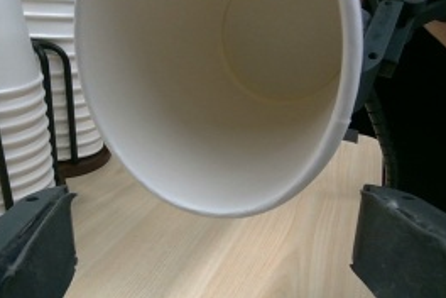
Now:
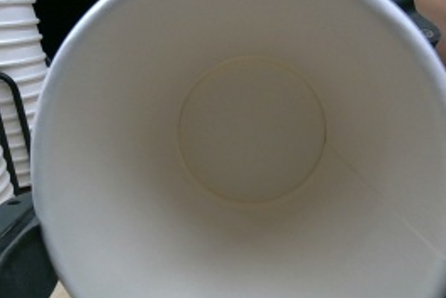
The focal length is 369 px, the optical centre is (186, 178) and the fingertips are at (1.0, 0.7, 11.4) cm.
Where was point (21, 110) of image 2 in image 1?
[69, 85]
